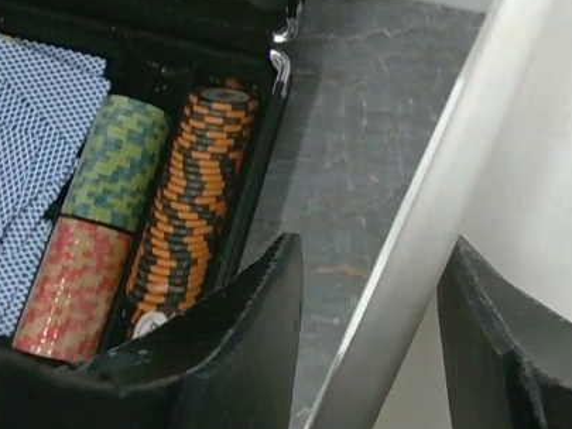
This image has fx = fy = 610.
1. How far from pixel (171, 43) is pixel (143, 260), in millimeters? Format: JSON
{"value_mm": 121}
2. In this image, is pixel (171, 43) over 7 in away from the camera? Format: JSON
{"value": true}
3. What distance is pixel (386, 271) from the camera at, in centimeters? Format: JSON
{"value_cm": 12.2}
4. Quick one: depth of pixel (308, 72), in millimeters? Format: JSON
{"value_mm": 382}
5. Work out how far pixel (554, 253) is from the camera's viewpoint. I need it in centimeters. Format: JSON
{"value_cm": 18.9}
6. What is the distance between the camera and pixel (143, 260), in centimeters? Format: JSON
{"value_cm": 33.1}
